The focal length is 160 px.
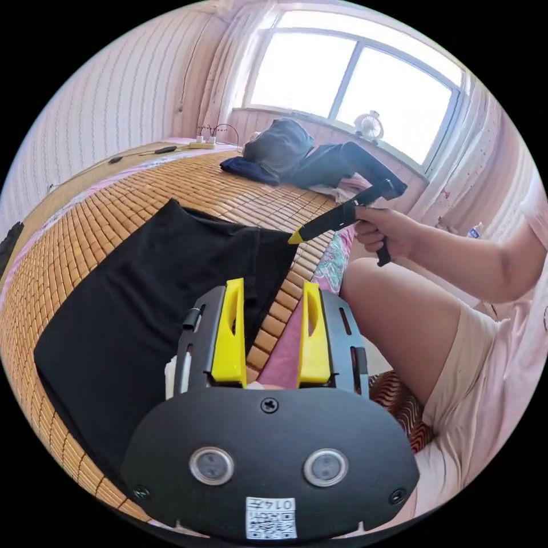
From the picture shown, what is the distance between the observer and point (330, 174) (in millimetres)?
527

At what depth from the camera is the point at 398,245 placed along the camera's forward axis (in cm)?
19.8

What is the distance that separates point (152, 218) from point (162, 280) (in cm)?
18.6

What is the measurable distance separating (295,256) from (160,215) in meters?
0.31

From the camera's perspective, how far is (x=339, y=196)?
564mm

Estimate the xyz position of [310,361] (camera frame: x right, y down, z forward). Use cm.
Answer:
(1.5, 3.6, 6.5)

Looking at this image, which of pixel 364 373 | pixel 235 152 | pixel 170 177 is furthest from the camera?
pixel 235 152

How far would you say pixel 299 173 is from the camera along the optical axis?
0.55 meters

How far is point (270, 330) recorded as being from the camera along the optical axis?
21.0cm

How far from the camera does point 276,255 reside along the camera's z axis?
295mm

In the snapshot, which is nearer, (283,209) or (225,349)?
(225,349)

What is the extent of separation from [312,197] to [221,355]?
617 millimetres

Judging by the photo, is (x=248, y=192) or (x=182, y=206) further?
(x=248, y=192)

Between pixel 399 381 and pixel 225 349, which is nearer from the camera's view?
pixel 225 349

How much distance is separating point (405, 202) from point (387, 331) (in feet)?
4.82

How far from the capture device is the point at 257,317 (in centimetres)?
21.3

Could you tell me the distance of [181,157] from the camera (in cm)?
63.6

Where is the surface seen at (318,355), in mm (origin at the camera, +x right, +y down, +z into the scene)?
(19, 35, 68)

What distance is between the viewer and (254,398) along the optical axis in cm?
4.6

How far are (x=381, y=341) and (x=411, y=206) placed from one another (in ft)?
4.90

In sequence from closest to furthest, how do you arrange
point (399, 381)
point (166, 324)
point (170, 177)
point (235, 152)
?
point (166, 324)
point (399, 381)
point (170, 177)
point (235, 152)

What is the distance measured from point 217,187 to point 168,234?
0.28 metres

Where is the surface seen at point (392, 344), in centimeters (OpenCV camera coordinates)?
(22.1, 12.4, 24.6)
